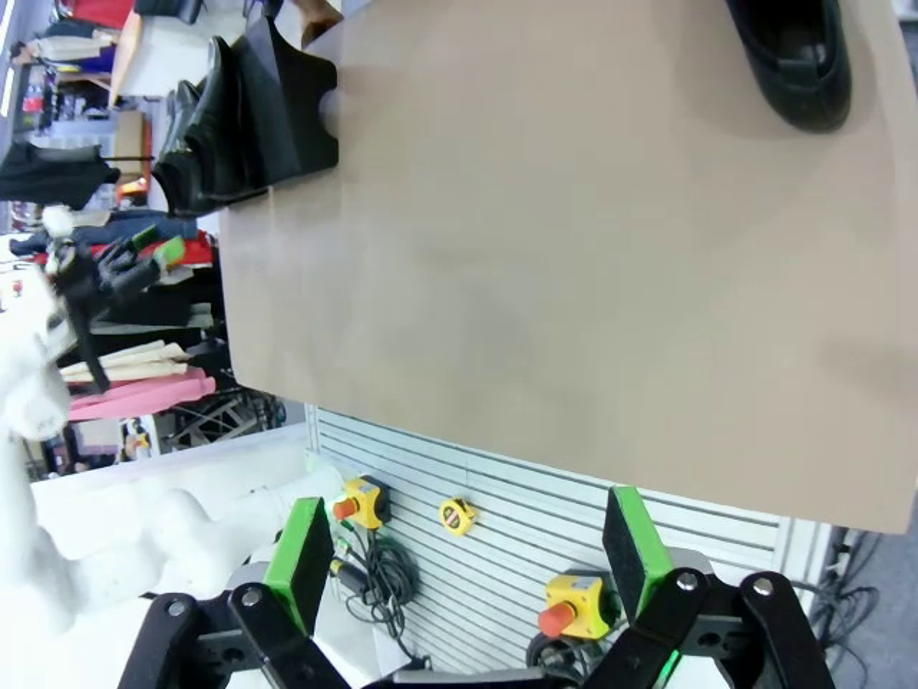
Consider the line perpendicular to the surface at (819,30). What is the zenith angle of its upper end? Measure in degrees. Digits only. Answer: 34
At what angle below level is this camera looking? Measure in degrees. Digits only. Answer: 44
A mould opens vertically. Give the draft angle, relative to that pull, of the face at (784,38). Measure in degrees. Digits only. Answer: 82
